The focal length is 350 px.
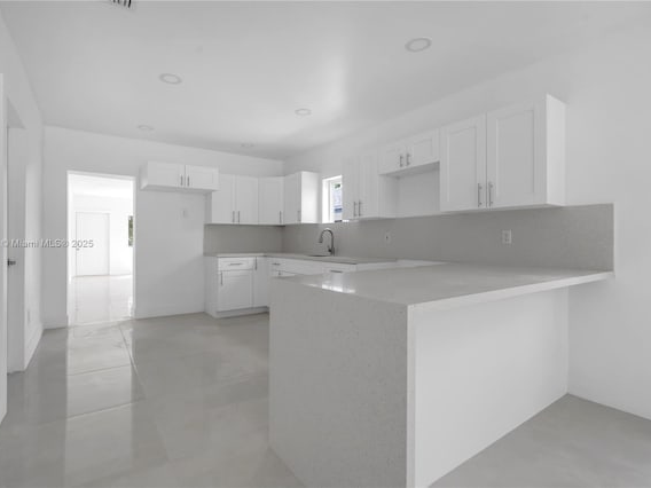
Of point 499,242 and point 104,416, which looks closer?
point 104,416

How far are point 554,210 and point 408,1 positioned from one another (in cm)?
180

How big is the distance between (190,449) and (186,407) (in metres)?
0.51

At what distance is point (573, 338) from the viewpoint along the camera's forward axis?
2645mm

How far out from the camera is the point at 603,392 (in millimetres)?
2488

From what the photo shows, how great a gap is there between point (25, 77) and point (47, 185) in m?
1.72

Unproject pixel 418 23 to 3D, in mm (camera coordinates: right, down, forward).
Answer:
(605, -1439, 2298)

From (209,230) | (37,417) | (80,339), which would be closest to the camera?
(37,417)

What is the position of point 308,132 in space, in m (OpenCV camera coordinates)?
(-0.22, -1.46, 4.55)

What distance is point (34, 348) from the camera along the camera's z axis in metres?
3.36

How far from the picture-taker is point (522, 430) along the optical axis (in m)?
2.10

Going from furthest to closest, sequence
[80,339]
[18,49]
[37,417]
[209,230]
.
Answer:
[209,230] > [80,339] > [18,49] > [37,417]

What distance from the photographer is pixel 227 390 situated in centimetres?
255

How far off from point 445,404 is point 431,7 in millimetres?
2244

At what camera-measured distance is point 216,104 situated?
359 cm

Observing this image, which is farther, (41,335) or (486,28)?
(41,335)

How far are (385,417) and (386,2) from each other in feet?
7.33

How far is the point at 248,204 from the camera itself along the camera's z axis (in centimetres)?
544

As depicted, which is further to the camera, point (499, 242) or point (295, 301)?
point (499, 242)

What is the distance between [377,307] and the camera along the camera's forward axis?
1232mm

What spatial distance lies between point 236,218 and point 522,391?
14.1 ft

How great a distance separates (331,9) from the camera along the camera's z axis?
215 cm

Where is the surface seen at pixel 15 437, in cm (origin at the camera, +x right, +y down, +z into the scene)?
(-173, 108, 188)
